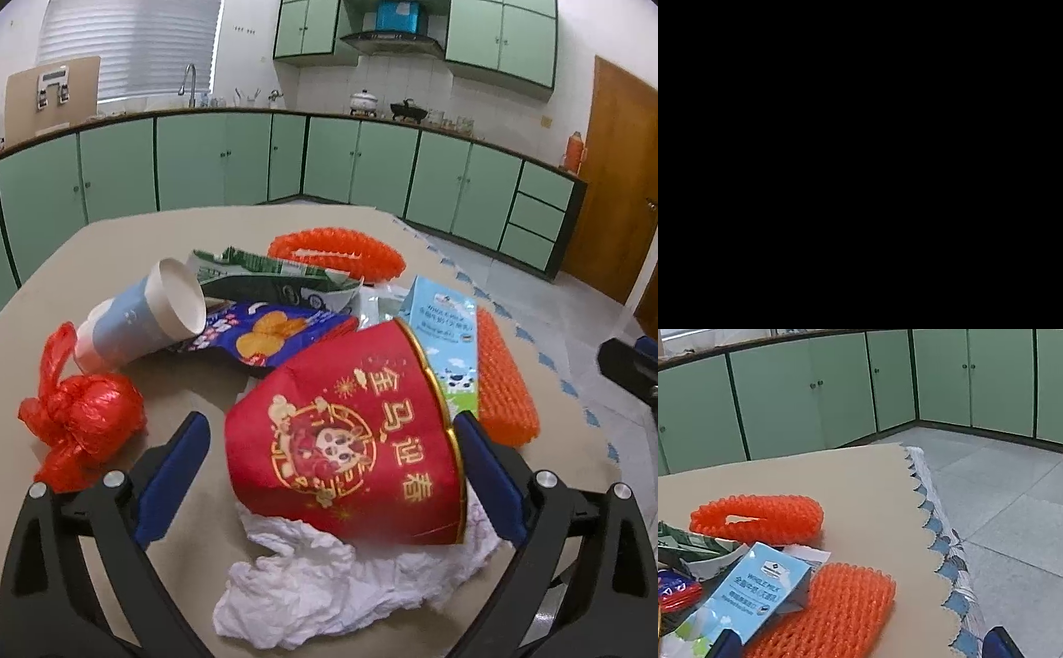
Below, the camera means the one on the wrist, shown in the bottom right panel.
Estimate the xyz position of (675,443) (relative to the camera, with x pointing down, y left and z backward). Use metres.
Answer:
(-0.255, 0.879, -1.572)

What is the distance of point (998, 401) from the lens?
215.2 cm

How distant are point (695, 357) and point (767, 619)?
1.698 meters

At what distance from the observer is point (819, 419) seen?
6.906 feet

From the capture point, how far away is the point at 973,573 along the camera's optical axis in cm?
105.2

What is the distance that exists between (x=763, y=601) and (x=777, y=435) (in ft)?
5.988

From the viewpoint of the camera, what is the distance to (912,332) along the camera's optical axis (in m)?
2.434

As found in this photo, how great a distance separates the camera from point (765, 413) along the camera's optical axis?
1863mm

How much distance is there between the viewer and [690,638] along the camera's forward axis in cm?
18.5

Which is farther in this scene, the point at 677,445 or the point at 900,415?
the point at 900,415

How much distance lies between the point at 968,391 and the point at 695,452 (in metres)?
1.706

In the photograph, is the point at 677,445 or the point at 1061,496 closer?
the point at 1061,496

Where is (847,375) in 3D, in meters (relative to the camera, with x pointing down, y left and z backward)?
(-0.730, 0.078, -2.164)

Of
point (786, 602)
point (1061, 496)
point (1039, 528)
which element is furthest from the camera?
point (1061, 496)

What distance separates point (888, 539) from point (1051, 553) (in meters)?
0.992

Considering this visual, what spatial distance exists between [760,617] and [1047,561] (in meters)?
1.093

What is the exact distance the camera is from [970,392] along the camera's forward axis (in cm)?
228.5

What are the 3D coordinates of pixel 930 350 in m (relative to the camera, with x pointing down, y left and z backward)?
(-1.007, -0.479, -2.388)

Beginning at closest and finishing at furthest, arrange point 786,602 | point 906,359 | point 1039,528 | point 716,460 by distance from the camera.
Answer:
point 786,602 < point 1039,528 < point 716,460 < point 906,359

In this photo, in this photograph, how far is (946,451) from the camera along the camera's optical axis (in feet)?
6.947

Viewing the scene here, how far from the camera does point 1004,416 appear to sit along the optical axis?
216.7cm

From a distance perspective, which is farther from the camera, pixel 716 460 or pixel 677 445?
pixel 716 460

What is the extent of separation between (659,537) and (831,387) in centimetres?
193.2
